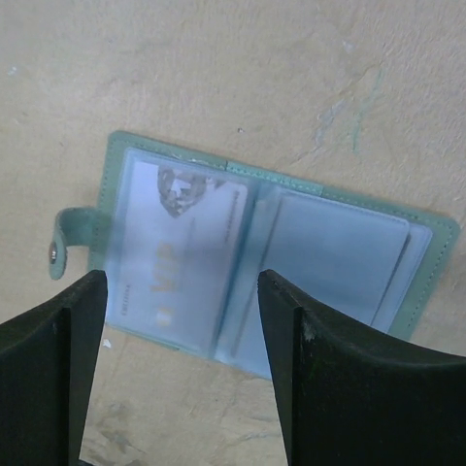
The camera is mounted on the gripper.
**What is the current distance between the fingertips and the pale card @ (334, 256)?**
Approximately 0.068 m.

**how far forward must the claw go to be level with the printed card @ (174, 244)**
Approximately 0.032 m.

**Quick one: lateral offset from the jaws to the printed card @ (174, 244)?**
0.004 m left.

